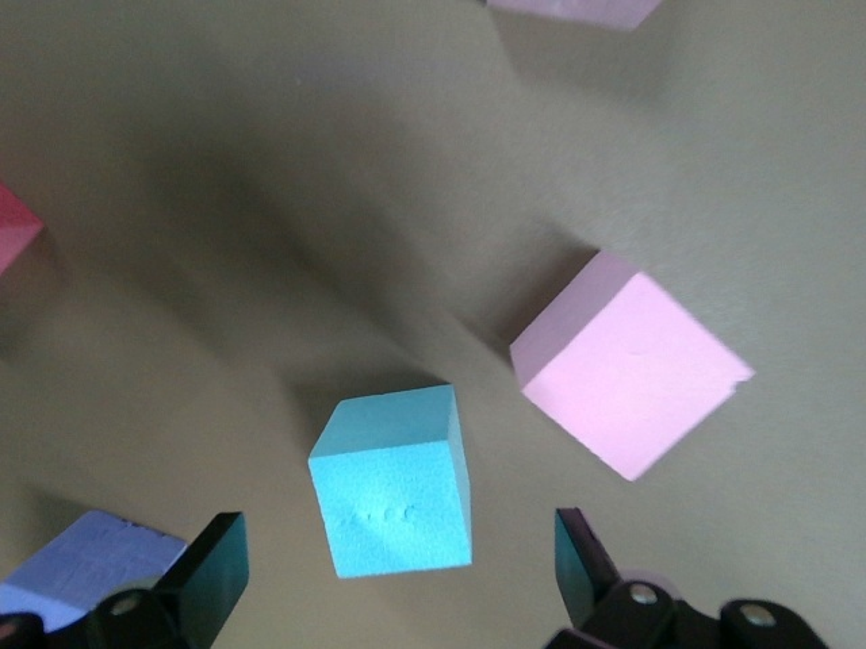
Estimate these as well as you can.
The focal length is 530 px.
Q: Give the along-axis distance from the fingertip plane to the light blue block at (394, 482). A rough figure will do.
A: around 2 inches
